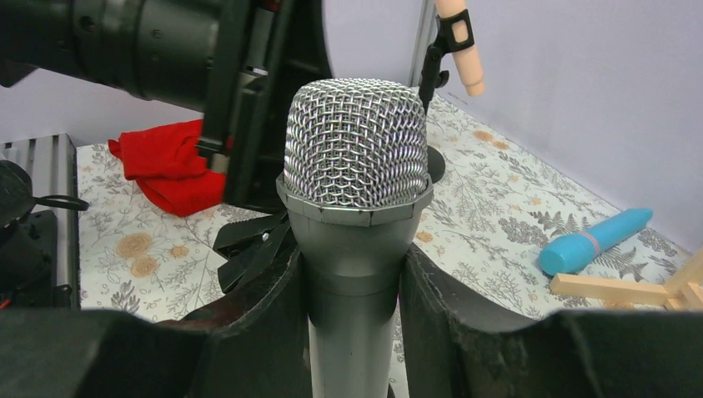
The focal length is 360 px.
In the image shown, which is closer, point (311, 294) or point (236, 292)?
point (236, 292)

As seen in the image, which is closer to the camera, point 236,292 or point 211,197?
point 236,292

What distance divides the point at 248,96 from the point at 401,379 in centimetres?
29.4

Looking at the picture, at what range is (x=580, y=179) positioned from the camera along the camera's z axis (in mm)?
615

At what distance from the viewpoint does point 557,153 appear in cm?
63.9

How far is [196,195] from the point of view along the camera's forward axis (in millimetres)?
472

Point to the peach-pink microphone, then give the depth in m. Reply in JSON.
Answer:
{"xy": [469, 68], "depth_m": 0.482}

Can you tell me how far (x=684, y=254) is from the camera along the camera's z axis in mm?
484

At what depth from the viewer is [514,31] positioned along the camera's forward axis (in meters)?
0.644

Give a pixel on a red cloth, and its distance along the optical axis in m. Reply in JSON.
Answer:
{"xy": [168, 165], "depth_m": 0.495}

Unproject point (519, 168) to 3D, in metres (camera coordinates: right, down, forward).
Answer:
(0.291, -0.053, 0.618)

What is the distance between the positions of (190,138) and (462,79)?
1.348ft

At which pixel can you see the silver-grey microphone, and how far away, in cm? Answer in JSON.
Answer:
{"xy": [355, 165], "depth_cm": 9.5}

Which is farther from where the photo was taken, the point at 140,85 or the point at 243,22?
the point at 140,85

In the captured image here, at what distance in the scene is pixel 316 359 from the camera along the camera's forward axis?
0.449 ft

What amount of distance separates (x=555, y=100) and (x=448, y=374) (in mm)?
680

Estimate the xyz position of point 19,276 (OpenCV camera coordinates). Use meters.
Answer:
(-0.327, 0.076, 0.355)

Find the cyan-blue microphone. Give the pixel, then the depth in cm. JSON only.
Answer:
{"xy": [595, 240], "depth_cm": 43.5}

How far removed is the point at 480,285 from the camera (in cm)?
41.8

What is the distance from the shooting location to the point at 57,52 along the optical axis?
153 mm

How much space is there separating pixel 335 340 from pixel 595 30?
2.064 feet
